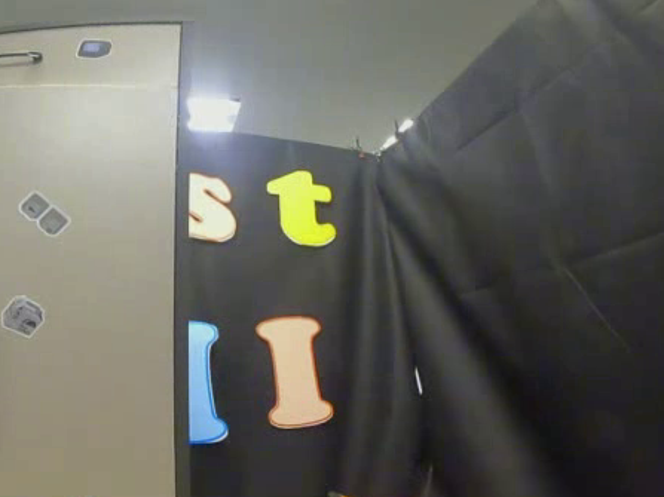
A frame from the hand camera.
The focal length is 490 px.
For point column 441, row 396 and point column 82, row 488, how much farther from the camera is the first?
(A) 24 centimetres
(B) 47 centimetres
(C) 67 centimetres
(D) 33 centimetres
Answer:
C
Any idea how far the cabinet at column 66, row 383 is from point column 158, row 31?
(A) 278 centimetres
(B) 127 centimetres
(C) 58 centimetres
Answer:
C
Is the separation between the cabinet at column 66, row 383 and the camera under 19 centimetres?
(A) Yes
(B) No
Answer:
B
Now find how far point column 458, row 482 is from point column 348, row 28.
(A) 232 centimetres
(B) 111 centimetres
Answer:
A
